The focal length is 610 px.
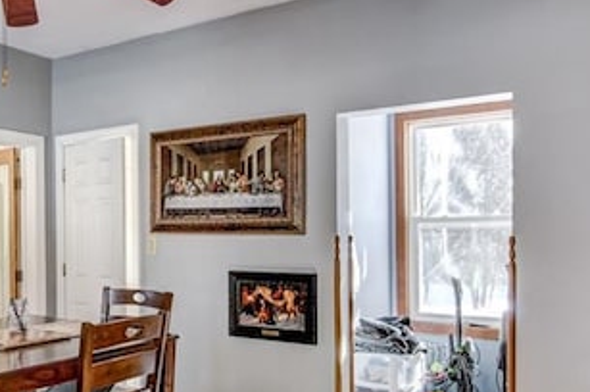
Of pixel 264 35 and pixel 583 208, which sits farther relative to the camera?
pixel 264 35

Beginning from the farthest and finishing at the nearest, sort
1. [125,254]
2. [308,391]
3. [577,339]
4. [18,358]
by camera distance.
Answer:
[125,254] → [308,391] → [577,339] → [18,358]

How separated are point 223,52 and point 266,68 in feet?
1.16

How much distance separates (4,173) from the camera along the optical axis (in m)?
4.94

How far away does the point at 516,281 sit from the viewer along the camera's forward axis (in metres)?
3.30

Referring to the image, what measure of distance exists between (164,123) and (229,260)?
3.65 ft

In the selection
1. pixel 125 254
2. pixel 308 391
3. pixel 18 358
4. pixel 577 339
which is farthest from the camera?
pixel 125 254

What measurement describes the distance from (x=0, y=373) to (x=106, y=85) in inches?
130

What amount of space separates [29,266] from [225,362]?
1904mm

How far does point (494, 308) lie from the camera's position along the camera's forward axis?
5015 millimetres

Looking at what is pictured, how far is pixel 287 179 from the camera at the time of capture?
3904 mm

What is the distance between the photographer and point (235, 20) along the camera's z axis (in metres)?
4.15

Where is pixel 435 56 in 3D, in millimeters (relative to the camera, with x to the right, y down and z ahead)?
(719, -736, 3546)

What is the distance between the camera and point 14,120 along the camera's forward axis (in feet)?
15.0

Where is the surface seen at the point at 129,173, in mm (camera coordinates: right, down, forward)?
(-1248, -167, 4502)

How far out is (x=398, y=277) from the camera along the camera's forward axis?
533 centimetres

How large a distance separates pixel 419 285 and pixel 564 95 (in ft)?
7.74

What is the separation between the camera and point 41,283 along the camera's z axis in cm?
472

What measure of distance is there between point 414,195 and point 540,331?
2.21m

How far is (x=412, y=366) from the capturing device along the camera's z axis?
4136 millimetres

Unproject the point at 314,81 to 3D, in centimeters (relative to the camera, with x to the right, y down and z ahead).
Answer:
(9, -69, 388)

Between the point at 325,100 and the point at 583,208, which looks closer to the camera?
the point at 583,208

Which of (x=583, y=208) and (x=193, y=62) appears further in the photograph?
(x=193, y=62)
